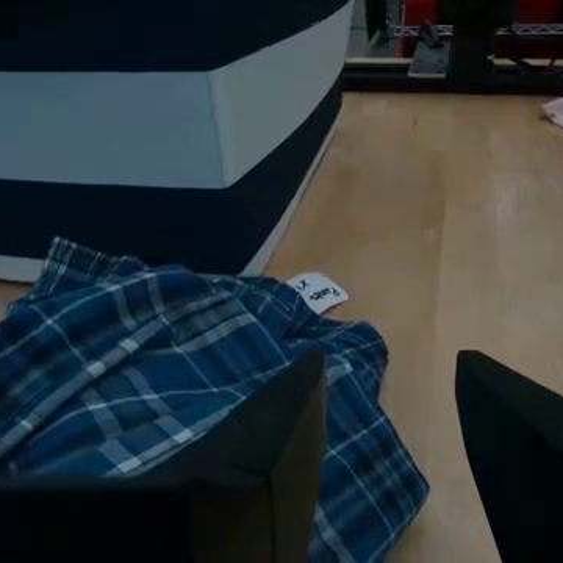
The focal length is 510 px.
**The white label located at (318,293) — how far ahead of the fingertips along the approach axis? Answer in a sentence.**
The forward distance from the fingertips along the gripper's axis to the white label located at (318,293) is 221 mm.

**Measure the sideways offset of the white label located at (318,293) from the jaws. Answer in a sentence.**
Lining my fingers up with the white label located at (318,293) takes a sideways move of 31 mm left.

